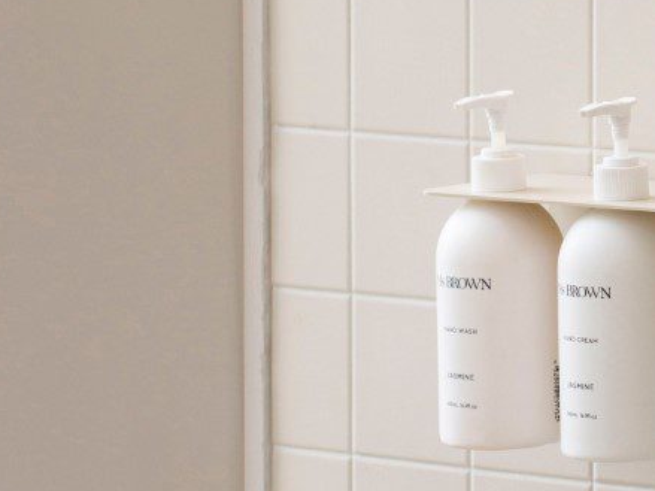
Distance of the pump nozzle near x=619, y=158 from the lens, in feet?
Answer:
6.0
What's the z-distance of the soap dispenser near x=624, y=318 from the camera, in feet?
Answer:
5.9
What's the distance to the point at x=610, y=193 from the camera position, in feet?
Answer:
6.0
i need the depth for the white pump bottle near x=497, y=306
Report lengths in feet.
Answer:
6.1
What distance is there between the white pump bottle near x=497, y=306 and the soap dispenser near x=624, y=318, in feet?
Answer:
0.3
